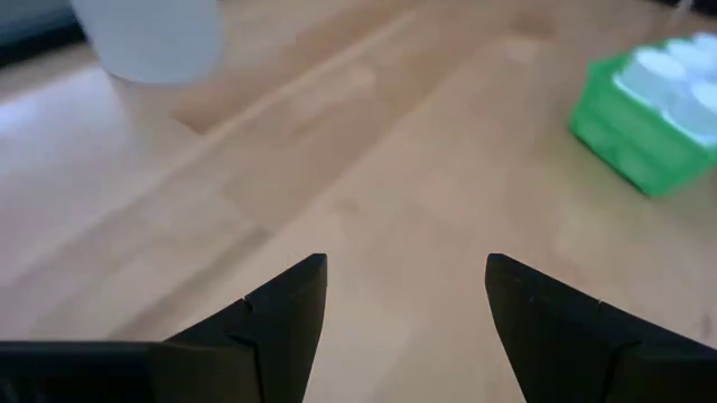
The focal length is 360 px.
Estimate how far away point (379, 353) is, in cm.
18.6
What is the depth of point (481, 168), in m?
0.277
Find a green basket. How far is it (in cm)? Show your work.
Location: (643, 147)
Opposite edges: (588, 79), (681, 184)
Apparent span = √((681 − 588)² + (184 − 79)²) = 140 px
Physical span ≈ 10.2 cm
Depth = focal length × physical span ÷ apparent span = 360 × 10.2 ÷ 140 = 26.2 cm
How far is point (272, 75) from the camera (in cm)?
30.5
